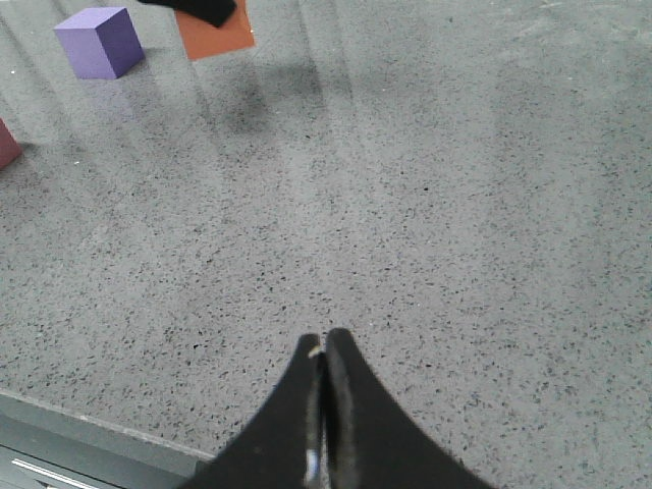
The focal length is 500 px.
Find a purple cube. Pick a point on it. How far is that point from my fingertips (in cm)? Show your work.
Where the fingertips would meet: pixel (332, 369), depth ≈ 11.7 cm
Purple cube: pixel (98, 38), depth ≈ 55.6 cm
Forward = object depth - fingertip depth = 55.6 - 11.7 = 43.9 cm
Right of the fingertips ≈ -25.7 cm
Down from the fingertips ≈ -24.8 cm
Straight-line distance = √(forward² + right² + down²) = √(43.9² + (-25.7)² + (-24.8)²) = 56.6 cm
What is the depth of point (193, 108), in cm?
49.4
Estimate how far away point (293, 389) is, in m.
0.09
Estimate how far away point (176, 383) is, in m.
0.26
